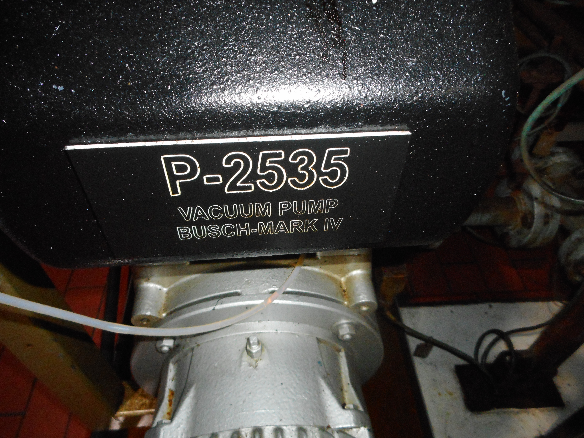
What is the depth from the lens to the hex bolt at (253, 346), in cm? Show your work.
Edges: (254, 334), (254, 358)
Real size across the view ≈ 2.3 cm
Apparent size = 358 − 334 = 24 px
Focal length ≈ 420 px
Distance = focal length × real size ÷ apparent size = 420 × 2.3 ÷ 24 = 40.2 cm
